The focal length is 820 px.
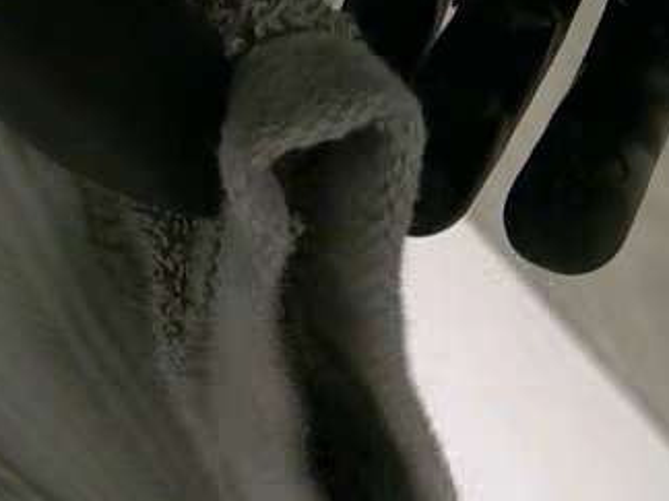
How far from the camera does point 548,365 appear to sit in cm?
57.1

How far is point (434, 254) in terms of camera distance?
0.57 m

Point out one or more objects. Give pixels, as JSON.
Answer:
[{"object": "towel", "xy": [296, 207]}]

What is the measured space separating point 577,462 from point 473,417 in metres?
0.09

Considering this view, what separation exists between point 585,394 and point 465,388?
0.14 m

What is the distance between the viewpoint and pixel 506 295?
59.7 centimetres

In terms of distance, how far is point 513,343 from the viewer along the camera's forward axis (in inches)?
21.95

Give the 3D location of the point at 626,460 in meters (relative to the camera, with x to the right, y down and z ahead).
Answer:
(0.202, 0.146, 0.563)

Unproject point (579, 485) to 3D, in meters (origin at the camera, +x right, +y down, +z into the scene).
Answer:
(0.154, 0.149, 0.511)

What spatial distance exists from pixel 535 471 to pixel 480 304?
123 millimetres

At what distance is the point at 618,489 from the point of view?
1.763 feet

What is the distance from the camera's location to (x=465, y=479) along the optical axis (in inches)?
17.76

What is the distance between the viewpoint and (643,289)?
0.59 meters

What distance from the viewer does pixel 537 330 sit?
1.943ft
